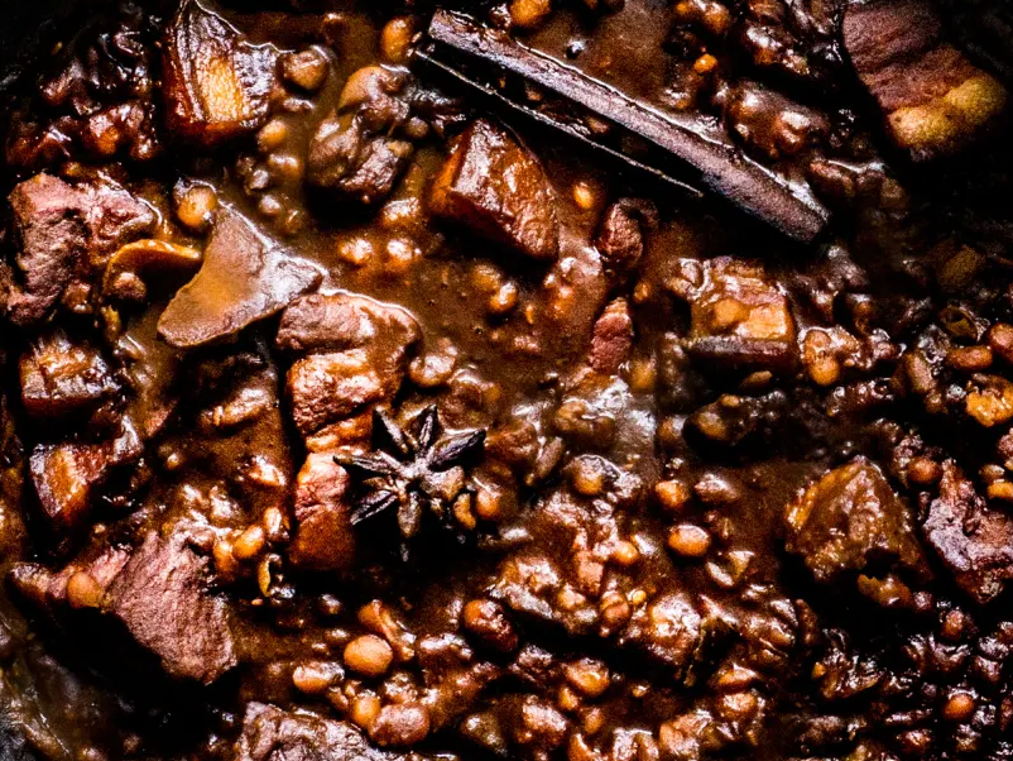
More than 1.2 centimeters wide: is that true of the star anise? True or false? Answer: true
